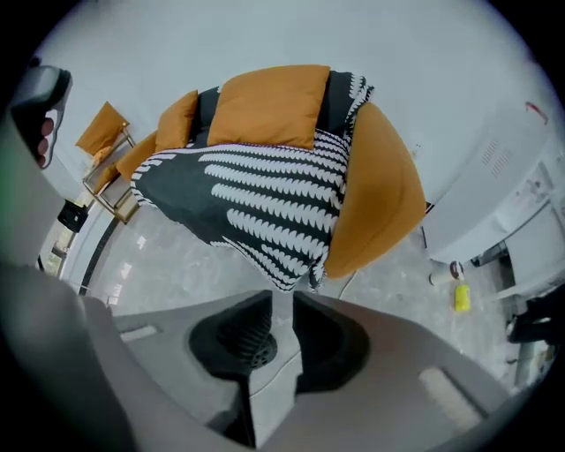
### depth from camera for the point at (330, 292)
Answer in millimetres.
around 572 millimetres

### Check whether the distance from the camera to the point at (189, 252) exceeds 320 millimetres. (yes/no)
yes

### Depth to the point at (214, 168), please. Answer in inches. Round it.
around 17 inches

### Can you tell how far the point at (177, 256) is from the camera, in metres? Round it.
around 0.69 metres

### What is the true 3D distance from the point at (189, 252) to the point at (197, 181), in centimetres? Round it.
around 49 centimetres

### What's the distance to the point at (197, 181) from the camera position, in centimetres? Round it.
around 42 centimetres

